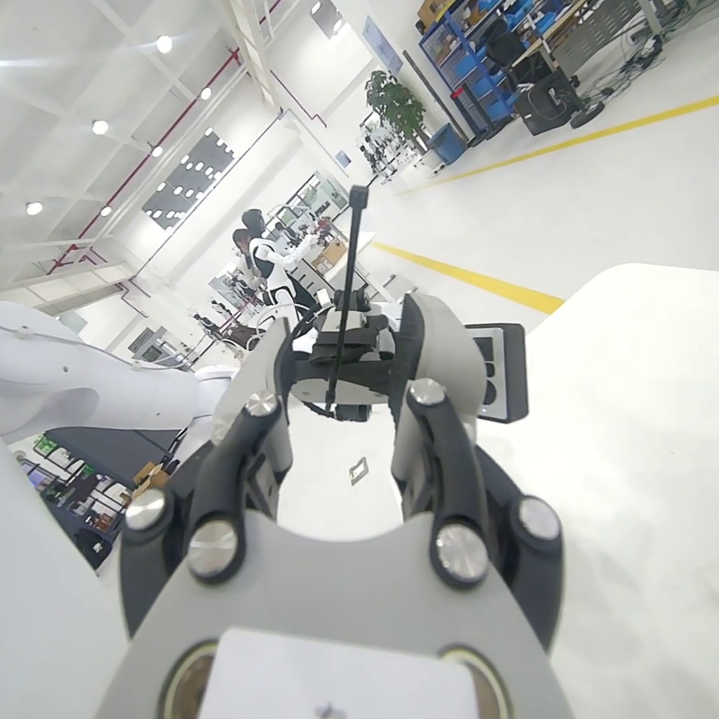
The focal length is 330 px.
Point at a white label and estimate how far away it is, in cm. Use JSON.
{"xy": [313, 678], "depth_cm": 4.6}
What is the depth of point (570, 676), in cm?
29.8
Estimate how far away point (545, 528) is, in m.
0.064
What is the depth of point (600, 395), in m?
0.461
